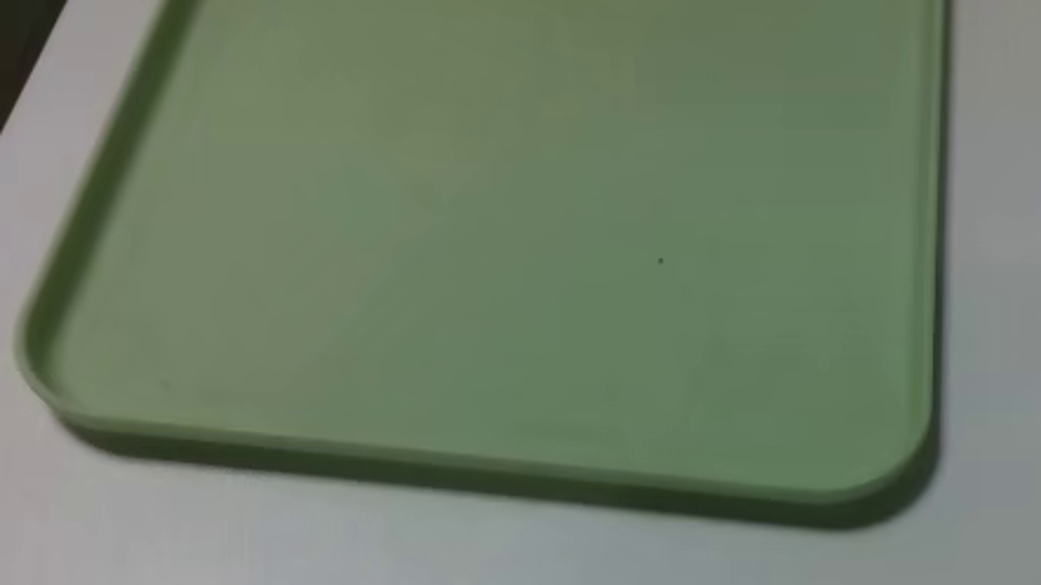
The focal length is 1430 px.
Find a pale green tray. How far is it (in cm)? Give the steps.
Pixel: (525, 203)
Endpoints: (81, 196), (940, 225)
Size in pixels = √((940 - 81)² + (225 - 196)²) = 859 px
True size ≈ 26.6 cm
Depth = focal length · true size / size in pixels = 1430 · 26.6 / 859 = 44.3 cm
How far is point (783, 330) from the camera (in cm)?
43.2
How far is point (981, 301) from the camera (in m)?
0.444
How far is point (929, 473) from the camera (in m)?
0.411
